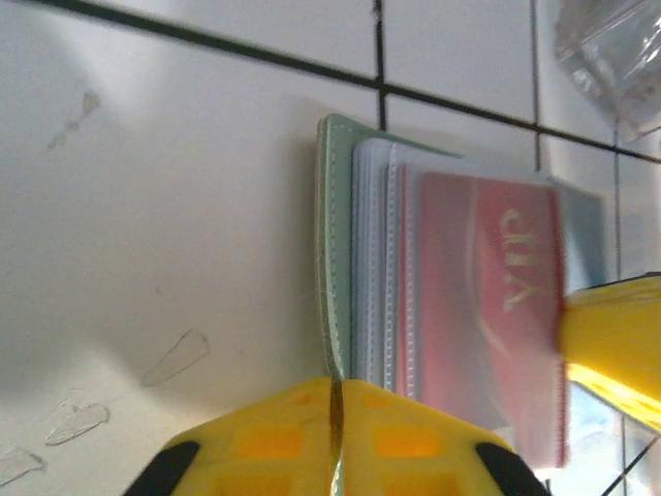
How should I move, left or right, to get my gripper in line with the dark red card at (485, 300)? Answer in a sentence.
In the photo, the dark red card at (485, 300) is found to the right of the gripper.
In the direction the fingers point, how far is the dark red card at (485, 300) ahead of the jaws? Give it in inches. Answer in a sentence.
The approach depth from the fingertips to the dark red card at (485, 300) is about 1.1in.
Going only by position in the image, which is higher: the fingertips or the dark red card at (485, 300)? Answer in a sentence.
In the image, the dark red card at (485, 300) appears higher than the fingertips.
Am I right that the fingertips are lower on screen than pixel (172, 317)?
Yes.
